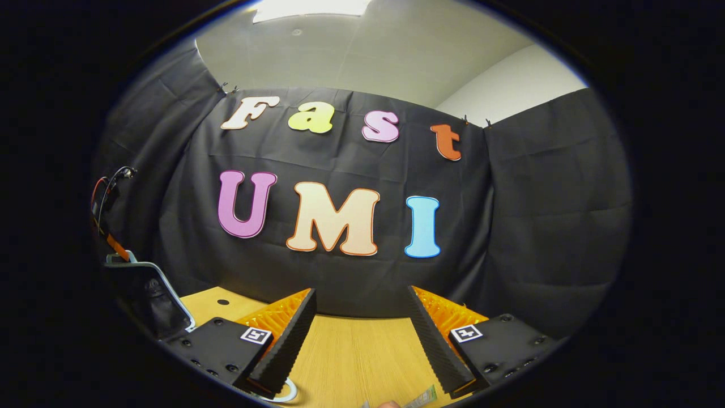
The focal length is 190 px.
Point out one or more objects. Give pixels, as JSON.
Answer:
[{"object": "table", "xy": [351, 352]}, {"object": "lid", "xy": [150, 294]}]

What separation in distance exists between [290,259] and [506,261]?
105.9cm

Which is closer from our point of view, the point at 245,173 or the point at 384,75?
the point at 245,173

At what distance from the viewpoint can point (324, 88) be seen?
34.56 inches

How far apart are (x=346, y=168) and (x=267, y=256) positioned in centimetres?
53.1

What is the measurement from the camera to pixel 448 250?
0.77 meters

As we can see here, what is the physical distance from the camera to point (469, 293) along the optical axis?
2.608ft

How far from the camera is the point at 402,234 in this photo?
75.3 centimetres

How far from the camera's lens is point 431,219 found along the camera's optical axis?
792 mm

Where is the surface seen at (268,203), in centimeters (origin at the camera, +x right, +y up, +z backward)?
(-37.7, 2.6, -66.3)

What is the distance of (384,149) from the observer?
0.84 m

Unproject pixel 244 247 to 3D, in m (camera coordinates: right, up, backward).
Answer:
(-0.480, -0.181, -0.611)

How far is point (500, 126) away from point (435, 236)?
1.03m

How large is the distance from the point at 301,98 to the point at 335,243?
921 millimetres

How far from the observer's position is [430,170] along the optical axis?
85.6 cm

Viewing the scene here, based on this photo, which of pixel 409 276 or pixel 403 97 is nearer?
pixel 409 276

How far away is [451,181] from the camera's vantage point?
34.25 inches
